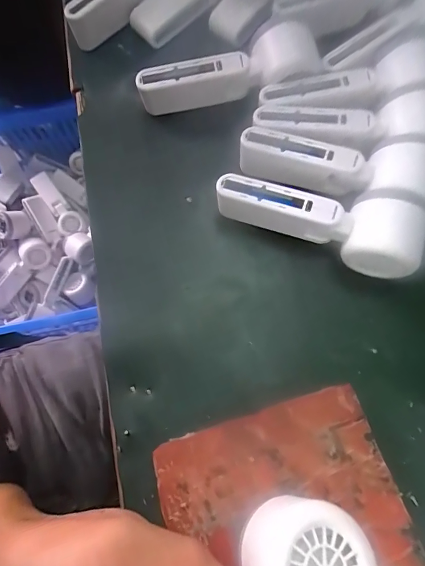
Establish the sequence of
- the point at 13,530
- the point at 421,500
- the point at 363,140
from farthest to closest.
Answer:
the point at 363,140
the point at 421,500
the point at 13,530

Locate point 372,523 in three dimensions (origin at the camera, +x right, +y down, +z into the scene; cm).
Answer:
(9.9, 14.9, 23.3)

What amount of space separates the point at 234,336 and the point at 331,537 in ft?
0.504

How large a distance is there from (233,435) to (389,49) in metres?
0.355

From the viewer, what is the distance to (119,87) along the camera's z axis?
14.55 inches

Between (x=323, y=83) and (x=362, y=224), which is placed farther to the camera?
(x=323, y=83)

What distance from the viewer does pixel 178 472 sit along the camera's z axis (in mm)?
243

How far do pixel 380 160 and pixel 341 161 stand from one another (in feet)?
0.104

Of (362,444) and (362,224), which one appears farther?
(362,224)

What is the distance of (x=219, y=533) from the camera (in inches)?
9.12

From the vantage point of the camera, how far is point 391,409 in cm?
29.0

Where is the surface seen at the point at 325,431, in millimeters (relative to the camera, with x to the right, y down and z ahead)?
(75, 99, 248)

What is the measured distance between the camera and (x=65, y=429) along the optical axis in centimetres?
40.6

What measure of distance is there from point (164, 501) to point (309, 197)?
0.781 feet

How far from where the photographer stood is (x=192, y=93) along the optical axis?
34.6cm

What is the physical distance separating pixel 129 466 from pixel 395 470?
0.198 m

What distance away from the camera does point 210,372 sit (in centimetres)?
30.2

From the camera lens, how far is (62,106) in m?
0.706

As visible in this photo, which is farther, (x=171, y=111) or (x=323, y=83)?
(x=171, y=111)

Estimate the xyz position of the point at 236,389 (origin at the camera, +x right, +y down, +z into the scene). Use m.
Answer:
(0.019, 0.086, 0.300)

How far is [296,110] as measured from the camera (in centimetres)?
31.8

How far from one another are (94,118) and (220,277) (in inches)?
8.02

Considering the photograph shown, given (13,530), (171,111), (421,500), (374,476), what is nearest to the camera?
(13,530)
